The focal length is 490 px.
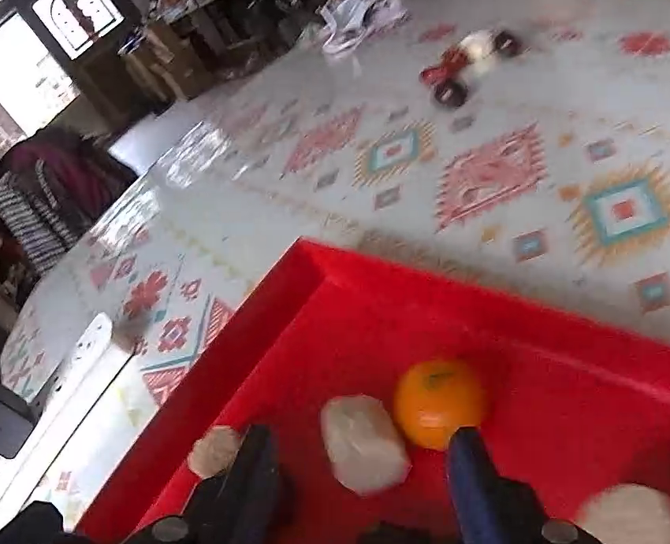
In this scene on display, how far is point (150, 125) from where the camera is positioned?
397.8cm

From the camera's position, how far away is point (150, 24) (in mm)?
3601

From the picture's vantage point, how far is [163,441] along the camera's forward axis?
0.750 ft

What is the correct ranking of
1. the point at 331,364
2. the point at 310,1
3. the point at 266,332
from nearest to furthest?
the point at 331,364
the point at 266,332
the point at 310,1

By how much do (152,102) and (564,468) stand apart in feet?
16.147

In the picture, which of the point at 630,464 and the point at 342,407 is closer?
the point at 630,464

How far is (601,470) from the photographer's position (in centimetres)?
14.1

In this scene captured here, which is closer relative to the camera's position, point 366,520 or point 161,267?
point 366,520

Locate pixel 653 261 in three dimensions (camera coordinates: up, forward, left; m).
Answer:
(0.008, 0.187, -0.145)

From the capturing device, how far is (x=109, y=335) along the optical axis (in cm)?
32.4

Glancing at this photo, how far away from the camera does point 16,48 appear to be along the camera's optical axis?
3.586 meters

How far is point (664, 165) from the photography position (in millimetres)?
220

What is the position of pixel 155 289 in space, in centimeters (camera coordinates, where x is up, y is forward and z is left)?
(-1.3, 38.7, 15.0)

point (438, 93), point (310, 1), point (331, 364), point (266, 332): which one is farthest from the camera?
point (310, 1)

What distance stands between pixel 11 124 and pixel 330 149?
4.780 m

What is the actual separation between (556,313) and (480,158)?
0.163 m

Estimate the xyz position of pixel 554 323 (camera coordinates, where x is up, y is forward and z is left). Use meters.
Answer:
(-0.018, 0.165, -0.081)

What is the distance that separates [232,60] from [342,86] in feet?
12.028

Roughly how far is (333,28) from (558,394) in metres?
0.586

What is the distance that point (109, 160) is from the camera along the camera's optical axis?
115.6 centimetres

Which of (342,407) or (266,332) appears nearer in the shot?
(342,407)

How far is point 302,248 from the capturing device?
0.266 meters

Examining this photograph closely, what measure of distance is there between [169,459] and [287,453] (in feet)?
0.230
